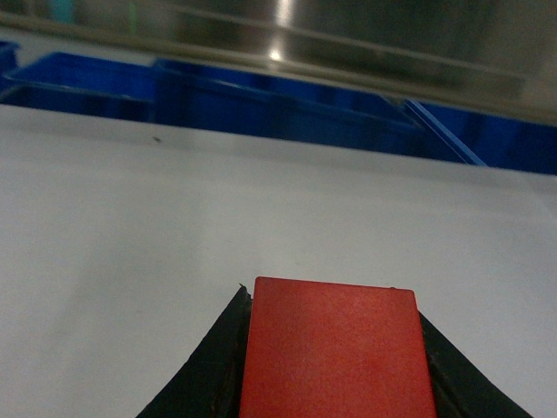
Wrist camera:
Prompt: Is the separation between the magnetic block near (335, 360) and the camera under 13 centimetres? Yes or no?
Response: yes

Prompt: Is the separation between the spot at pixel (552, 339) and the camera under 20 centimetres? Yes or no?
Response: no

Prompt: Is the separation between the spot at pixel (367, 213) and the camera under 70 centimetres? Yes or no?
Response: yes

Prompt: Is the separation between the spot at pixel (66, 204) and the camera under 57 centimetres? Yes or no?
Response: yes

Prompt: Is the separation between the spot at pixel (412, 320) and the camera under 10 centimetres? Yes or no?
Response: yes

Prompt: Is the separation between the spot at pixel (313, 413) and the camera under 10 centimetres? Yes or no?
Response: yes

